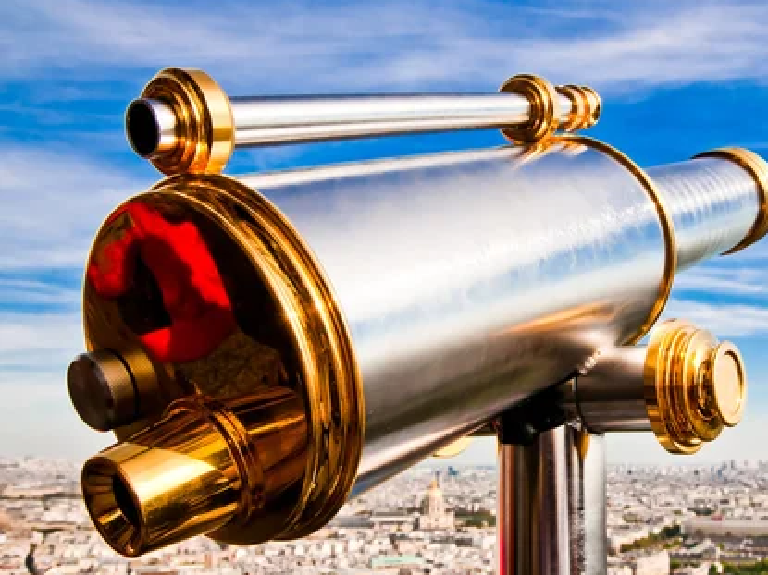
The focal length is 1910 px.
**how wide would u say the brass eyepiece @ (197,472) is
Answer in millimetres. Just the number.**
93

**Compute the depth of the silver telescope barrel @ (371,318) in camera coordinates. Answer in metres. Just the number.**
1.259

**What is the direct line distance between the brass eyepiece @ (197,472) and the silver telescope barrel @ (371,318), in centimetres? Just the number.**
15.2

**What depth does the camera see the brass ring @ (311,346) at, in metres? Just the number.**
1.211

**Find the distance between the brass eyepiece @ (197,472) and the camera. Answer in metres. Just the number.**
1.207

